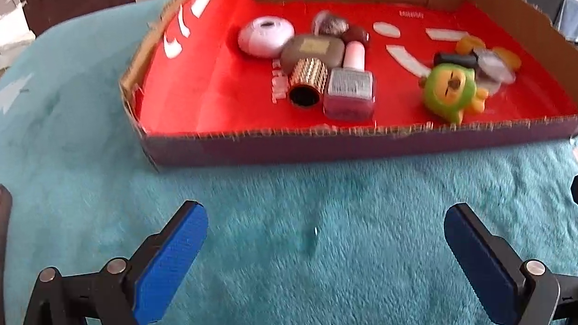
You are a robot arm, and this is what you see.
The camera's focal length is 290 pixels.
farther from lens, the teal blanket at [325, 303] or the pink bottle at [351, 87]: pink bottle
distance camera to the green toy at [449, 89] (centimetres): 18.6
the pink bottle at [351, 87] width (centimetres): 3.2
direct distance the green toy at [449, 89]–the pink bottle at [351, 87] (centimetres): 6.9
